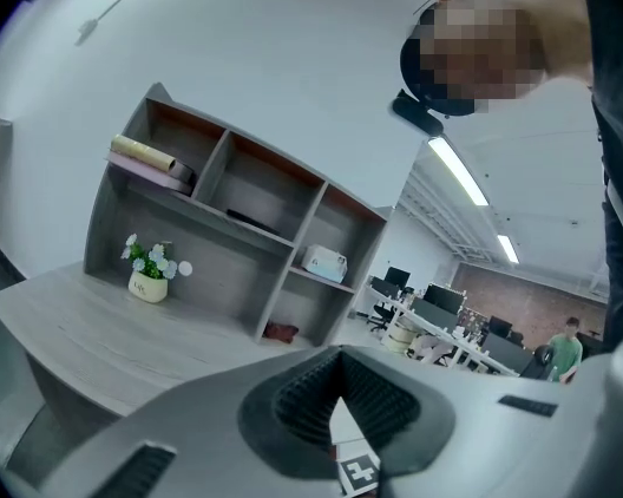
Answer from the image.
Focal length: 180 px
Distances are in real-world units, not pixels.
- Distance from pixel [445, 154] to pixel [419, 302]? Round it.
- 2.0 metres.
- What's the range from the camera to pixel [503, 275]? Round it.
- 2.9 metres.
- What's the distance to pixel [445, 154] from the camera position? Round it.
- 1.3 metres.
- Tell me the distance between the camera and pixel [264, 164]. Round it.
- 0.6 metres.
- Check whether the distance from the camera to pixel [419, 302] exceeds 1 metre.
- Yep.
